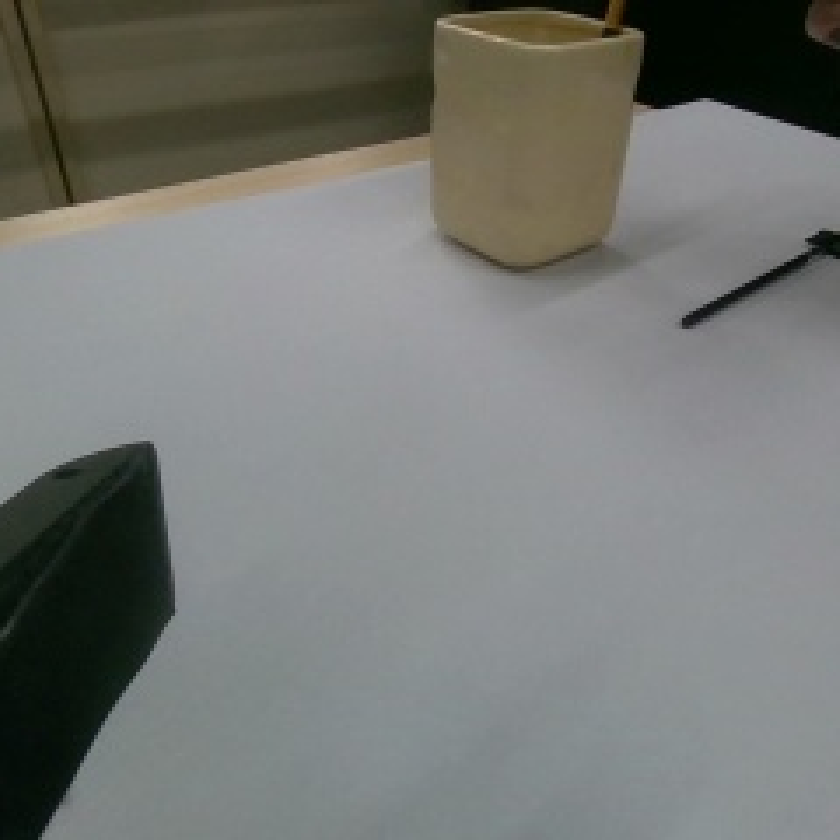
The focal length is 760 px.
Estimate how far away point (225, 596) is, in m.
0.22
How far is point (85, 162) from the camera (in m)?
1.42
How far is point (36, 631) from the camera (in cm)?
6.5
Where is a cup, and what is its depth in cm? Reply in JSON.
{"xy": [533, 75], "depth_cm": 33.6}
